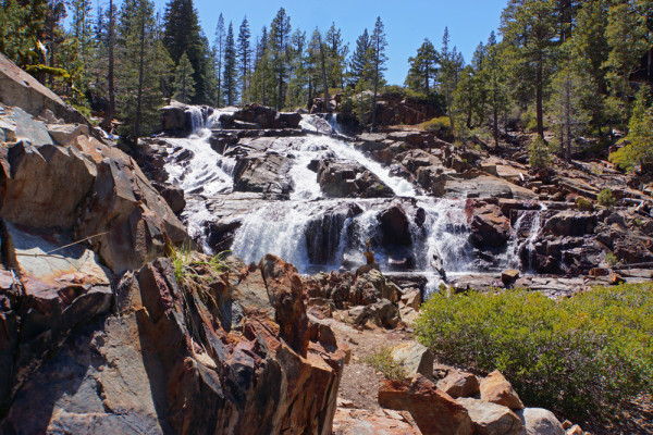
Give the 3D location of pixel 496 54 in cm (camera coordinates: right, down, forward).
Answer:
(2172, -2075, 5447)

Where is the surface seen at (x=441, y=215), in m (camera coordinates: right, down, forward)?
(6.48, -0.09, 24.09)

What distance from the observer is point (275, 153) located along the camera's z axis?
3422cm

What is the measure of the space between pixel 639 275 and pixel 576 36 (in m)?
32.8

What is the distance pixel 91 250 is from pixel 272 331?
1.88 m

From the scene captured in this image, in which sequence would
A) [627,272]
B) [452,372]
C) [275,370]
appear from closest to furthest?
[275,370] → [452,372] → [627,272]

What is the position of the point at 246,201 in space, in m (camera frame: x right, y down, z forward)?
(-4.83, -0.95, 25.81)

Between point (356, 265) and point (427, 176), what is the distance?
13500 mm

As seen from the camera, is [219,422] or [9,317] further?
[219,422]

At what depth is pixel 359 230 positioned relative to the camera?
75.1ft

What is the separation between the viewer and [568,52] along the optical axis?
40.9 meters

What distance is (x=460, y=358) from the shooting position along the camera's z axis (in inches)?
352

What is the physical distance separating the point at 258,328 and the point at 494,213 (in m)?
21.8

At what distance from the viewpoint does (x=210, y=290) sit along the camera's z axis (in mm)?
4297

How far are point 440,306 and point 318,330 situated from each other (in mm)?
4920

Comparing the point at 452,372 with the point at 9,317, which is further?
the point at 452,372

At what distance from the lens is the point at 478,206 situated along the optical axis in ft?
80.1

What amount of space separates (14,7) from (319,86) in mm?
44033

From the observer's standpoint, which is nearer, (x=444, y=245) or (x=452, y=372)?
(x=452, y=372)

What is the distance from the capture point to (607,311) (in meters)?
9.93

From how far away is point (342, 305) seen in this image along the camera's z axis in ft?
45.3

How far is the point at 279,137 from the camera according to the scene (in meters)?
40.0

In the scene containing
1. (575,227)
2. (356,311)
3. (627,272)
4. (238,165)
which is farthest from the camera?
(238,165)
